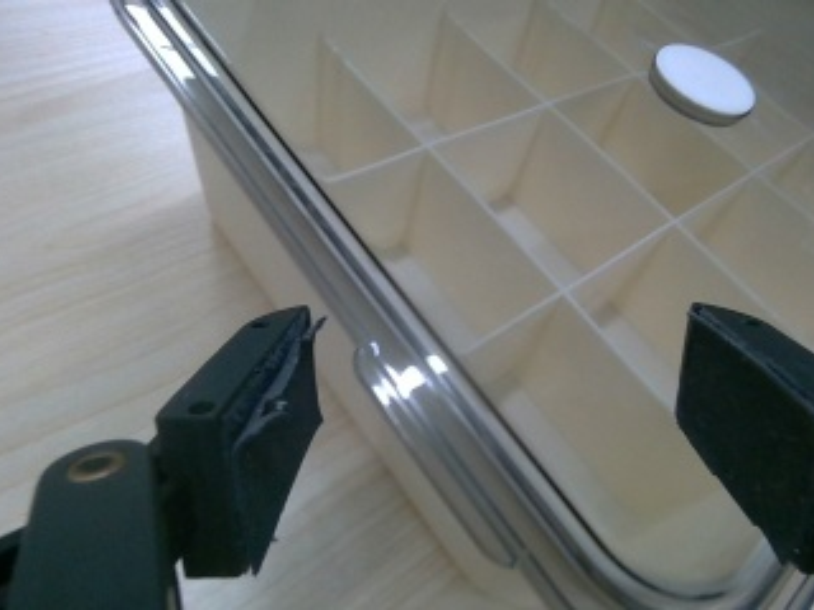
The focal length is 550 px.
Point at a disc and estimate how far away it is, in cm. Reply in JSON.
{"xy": [700, 82], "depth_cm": 17.8}
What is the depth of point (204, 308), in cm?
18.0
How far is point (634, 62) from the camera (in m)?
0.279
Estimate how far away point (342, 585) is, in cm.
14.6
